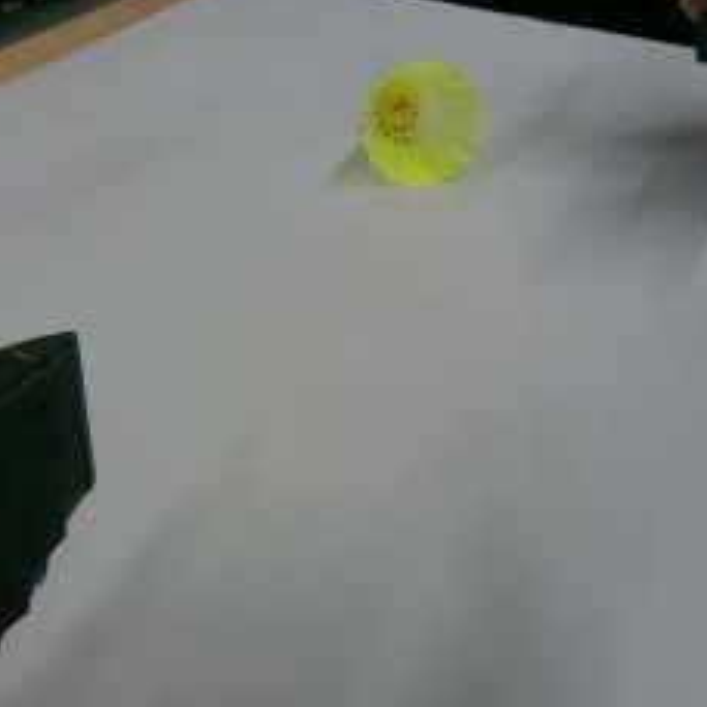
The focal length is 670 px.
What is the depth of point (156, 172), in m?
0.371
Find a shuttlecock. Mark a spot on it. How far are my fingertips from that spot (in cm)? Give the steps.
Where the fingertips would meet: pixel (417, 374), depth ~ 11.2 cm
Shuttlecock: pixel (420, 122), depth ~ 35.6 cm
Ahead = object depth - fingertip depth = 35.6 - 11.2 = 24.4 cm
Right of the fingertips ~ 2.5 cm
Down from the fingertips ~ -11.9 cm
Distance = sqrt(ahead**2 + right**2 + down**2) = sqrt(24.4**2 + 2.5**2 + (-11.9)**2) = 27.3 cm
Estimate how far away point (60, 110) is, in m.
0.424
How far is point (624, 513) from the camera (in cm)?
22.2
